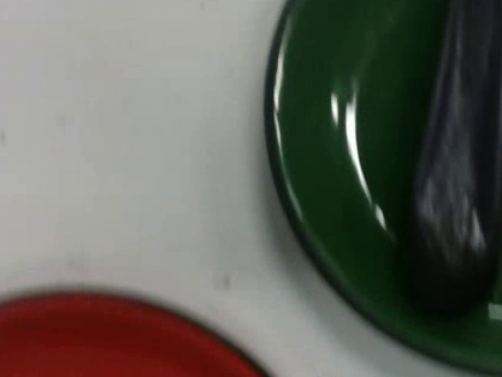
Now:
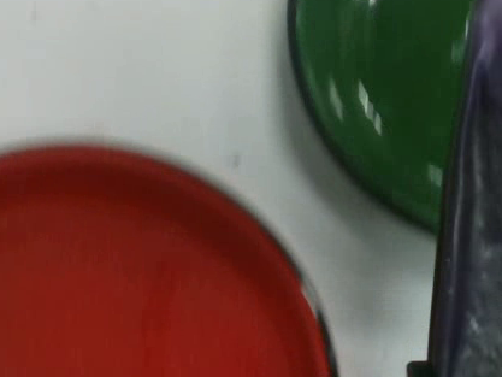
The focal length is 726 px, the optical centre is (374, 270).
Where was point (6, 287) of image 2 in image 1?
out of view
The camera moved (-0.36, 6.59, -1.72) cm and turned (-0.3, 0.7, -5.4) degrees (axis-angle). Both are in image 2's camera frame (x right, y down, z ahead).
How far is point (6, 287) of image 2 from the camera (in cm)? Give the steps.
Same point in image 1: out of view, so can't triangulate
Estimated depth ≈ 33.1 cm
